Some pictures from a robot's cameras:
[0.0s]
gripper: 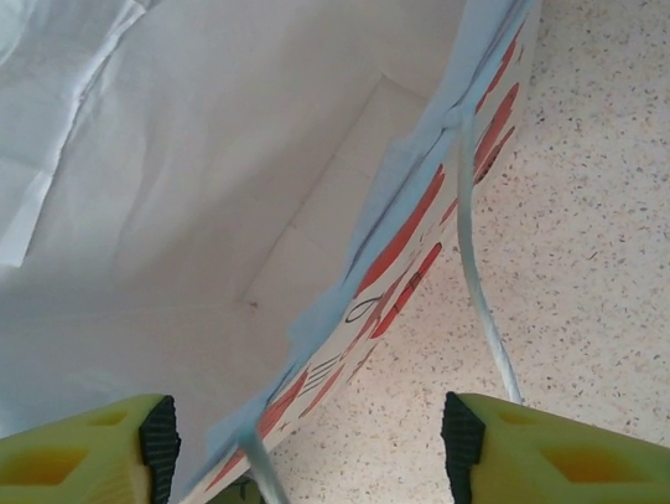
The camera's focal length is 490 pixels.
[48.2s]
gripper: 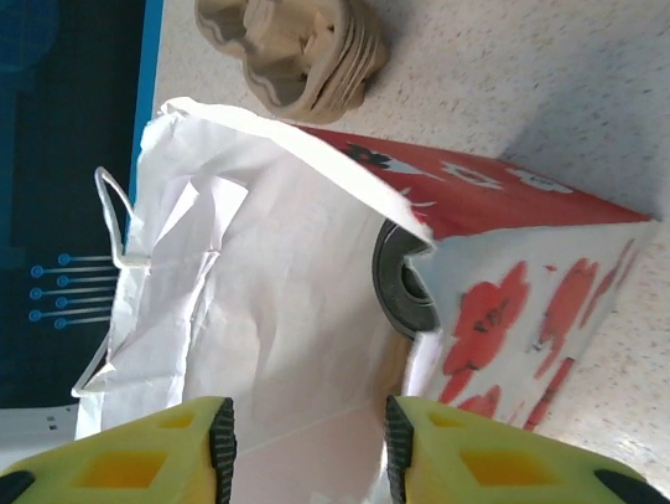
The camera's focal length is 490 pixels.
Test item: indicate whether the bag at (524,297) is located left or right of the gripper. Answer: Right
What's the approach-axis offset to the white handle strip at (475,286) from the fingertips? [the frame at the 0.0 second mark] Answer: 0.209 m
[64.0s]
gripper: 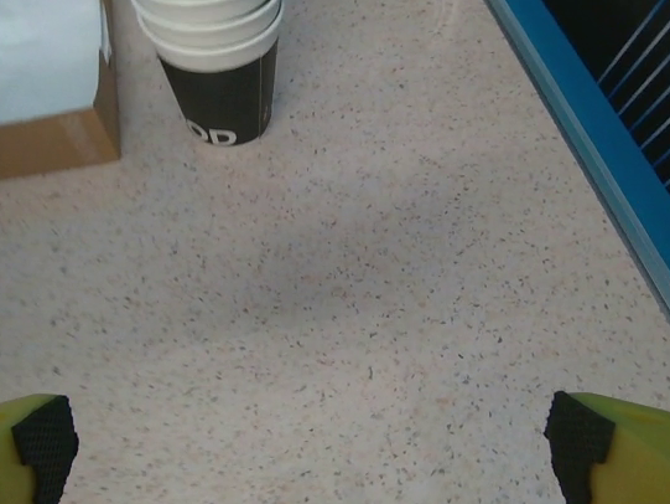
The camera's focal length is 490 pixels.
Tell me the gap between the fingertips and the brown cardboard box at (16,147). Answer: 0.322 m
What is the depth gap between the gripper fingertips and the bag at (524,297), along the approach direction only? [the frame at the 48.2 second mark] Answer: 0.064 m
